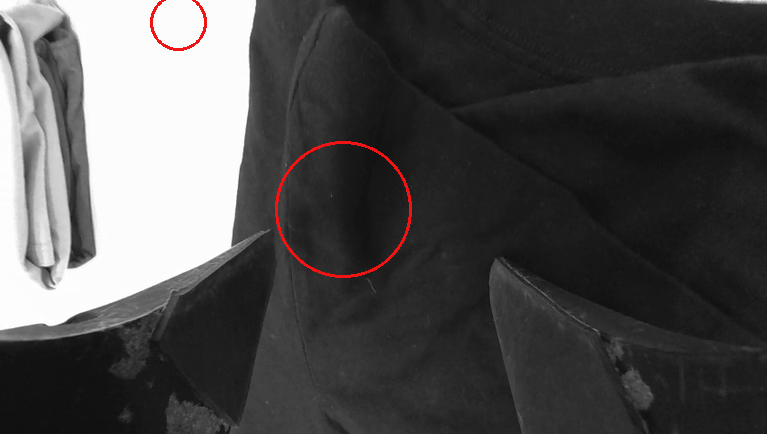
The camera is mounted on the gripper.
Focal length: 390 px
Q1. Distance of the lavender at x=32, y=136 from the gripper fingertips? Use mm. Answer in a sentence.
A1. Measured from the fingertips, the lavender at x=32, y=136 is 315 mm away.

